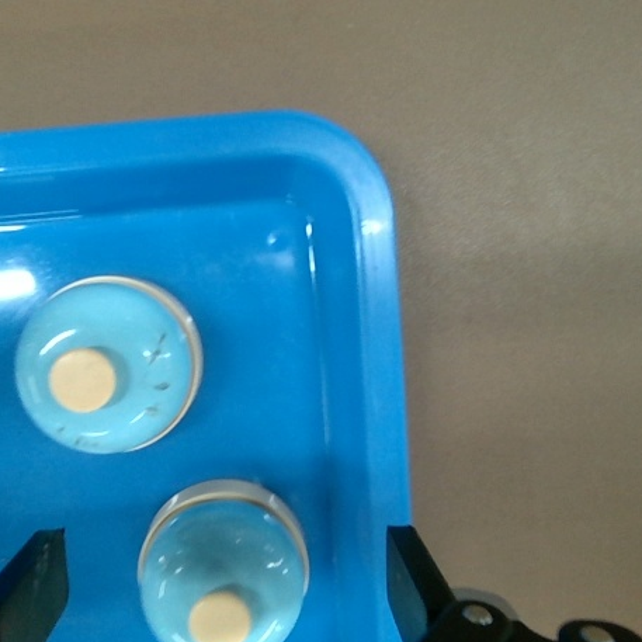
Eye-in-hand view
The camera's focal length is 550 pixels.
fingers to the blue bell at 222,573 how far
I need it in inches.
1.0 inches
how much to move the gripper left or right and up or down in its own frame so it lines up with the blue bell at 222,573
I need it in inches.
left: 0.1 inches; down: 0.8 inches
